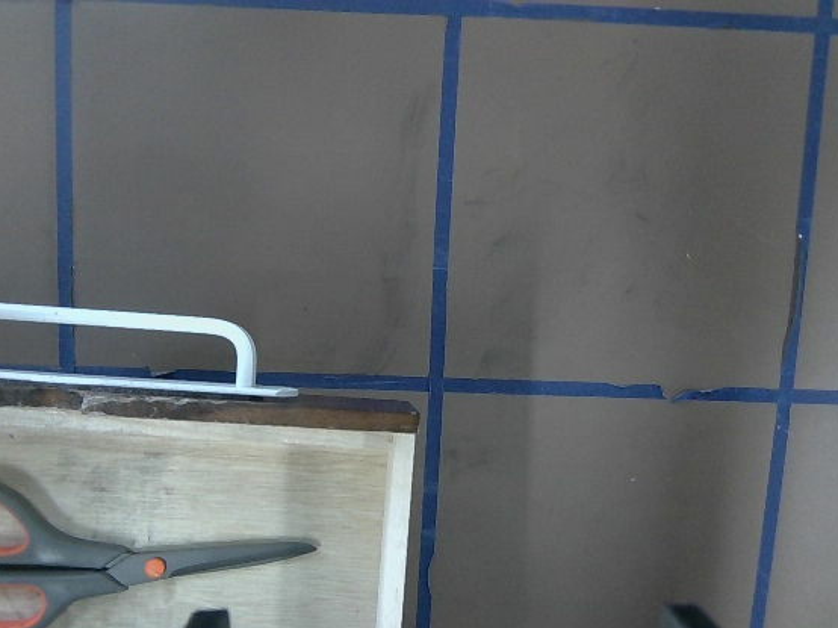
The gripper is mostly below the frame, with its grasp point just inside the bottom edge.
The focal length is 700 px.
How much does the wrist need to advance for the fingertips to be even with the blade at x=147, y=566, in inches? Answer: 7.4 inches
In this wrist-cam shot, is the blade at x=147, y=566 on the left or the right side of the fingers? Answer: left
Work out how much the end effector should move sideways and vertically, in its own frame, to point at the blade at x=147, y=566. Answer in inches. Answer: 5.2 inches to the left and 2.4 inches down
